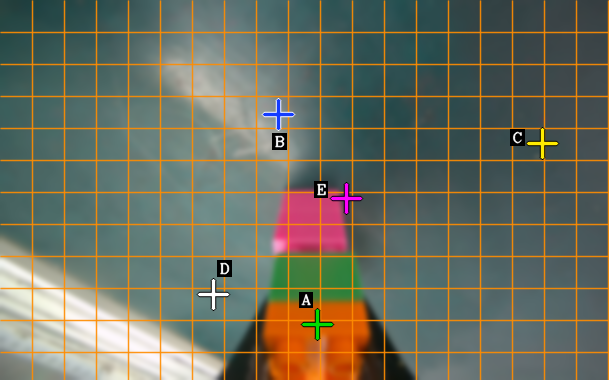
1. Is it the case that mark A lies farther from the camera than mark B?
Nope.
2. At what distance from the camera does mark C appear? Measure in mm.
It's roughly 113 mm from the lens.
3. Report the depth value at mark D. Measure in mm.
171 mm.
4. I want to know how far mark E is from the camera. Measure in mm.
It's roughly 127 mm from the lens.
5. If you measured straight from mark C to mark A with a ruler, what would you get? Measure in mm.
Looks like 144 mm.
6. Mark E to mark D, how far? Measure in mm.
approx 130 mm
